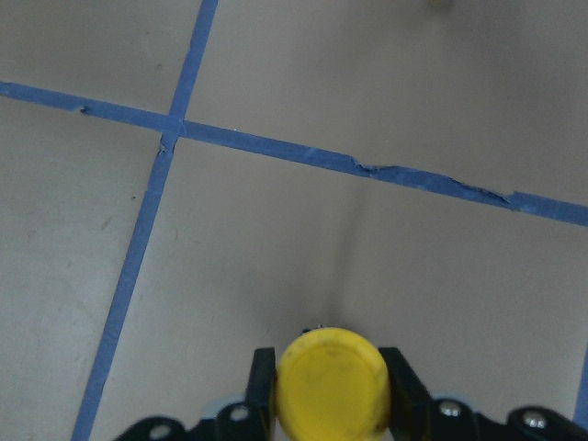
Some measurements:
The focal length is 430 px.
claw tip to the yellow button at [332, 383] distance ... 0.6 in
